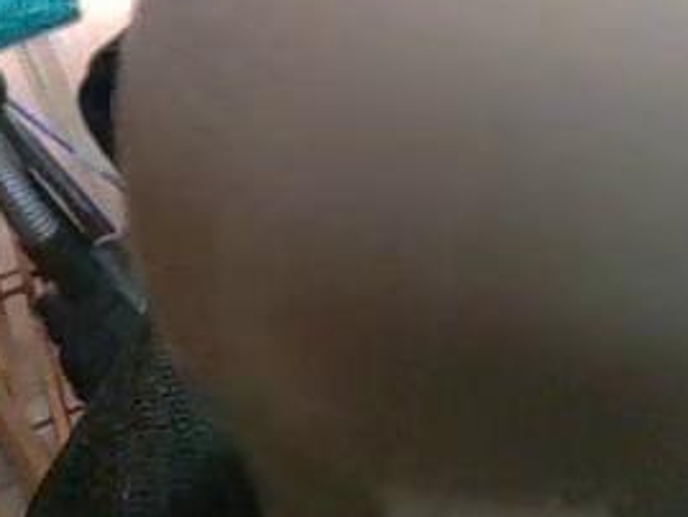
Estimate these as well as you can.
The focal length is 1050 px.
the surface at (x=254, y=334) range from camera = 2 inches.
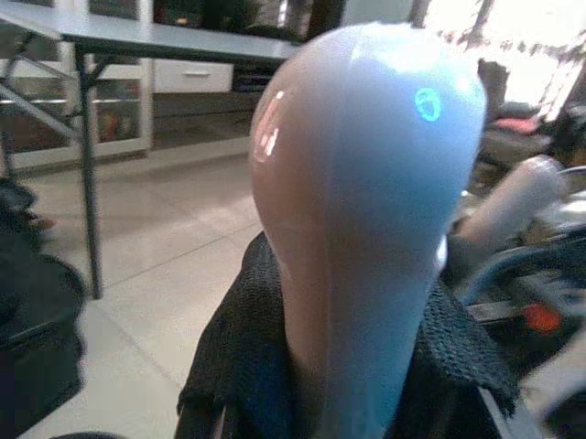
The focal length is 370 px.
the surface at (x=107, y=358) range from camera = 33 inches.
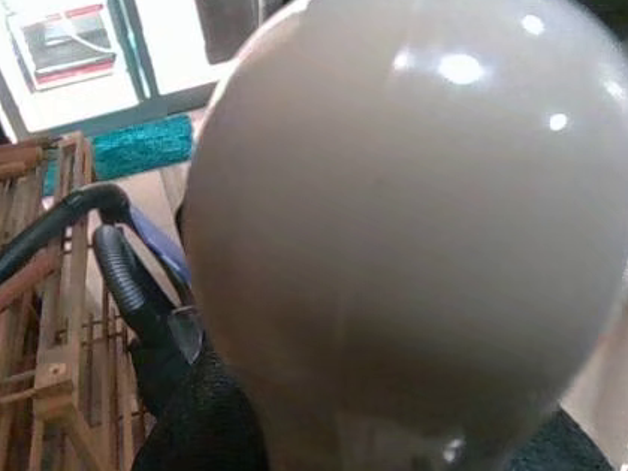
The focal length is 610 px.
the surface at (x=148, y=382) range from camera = 31 inches.
